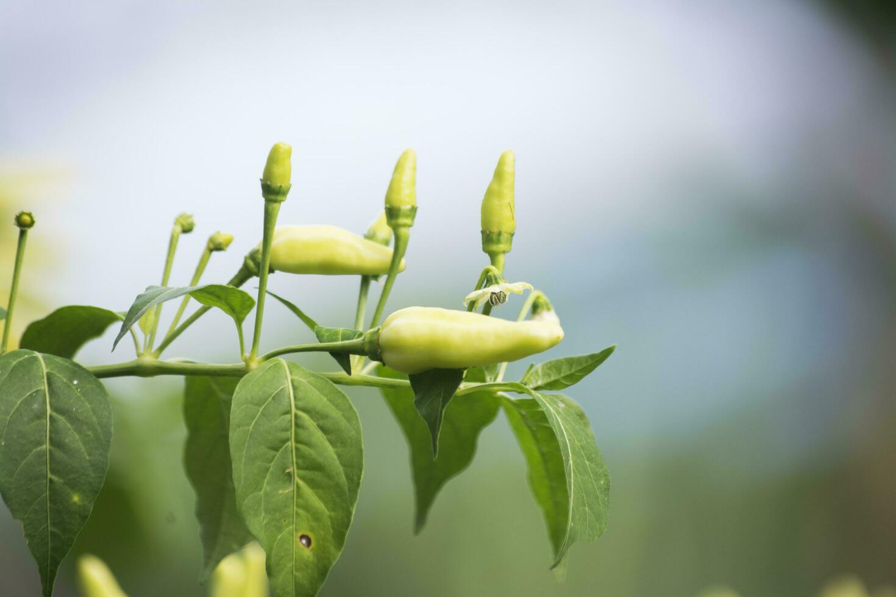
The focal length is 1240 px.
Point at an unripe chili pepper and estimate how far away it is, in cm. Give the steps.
Location: (455, 339)
Opposite edges: (365, 341), (562, 335)
Size in the image = √((562 − 365)² + (341 − 335)²) = 197 px
Physical size ≈ 3.7 cm
Depth = focal length × physical size ÷ size in the image = 1240 × 3.7 ÷ 197 = 23.3 cm
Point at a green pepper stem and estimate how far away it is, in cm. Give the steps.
Location: (263, 272)
Opposite edges: (252, 362), (272, 200)
Size in the image = √((272 − 252)² + (362 − 200)²) = 163 px
Physical size ≈ 3.3 cm
Depth = focal length × physical size ÷ size in the image = 1240 × 3.3 ÷ 163 = 25.1 cm
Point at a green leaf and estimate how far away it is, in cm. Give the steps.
Location: (213, 468)
Opposite edges: (203, 377), (207, 579)
Size in the image = √((207 − 203)² + (579 − 377)²) = 202 px
Physical size ≈ 4.9 cm
Depth = focal length × physical size ÷ size in the image = 1240 × 4.9 ÷ 202 = 30.1 cm
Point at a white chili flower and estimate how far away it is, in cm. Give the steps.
Location: (495, 293)
Opposite edges: (463, 301), (531, 284)
Size in the image = √((531 − 463)² + (301 − 284)²) = 70 px
Physical size ≈ 1.4 cm
Depth = focal length × physical size ÷ size in the image = 1240 × 1.4 ÷ 70 = 24.8 cm
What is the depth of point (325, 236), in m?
0.270
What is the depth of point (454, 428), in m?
0.296
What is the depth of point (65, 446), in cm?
23.3
